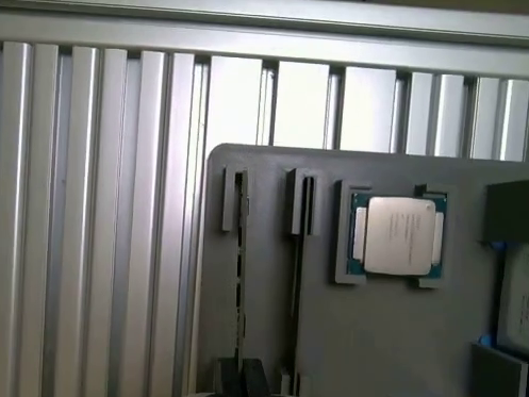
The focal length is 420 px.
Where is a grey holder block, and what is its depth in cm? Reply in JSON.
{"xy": [513, 218], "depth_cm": 21.7}
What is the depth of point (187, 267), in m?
0.25
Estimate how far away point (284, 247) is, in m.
0.24
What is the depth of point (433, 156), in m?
0.24
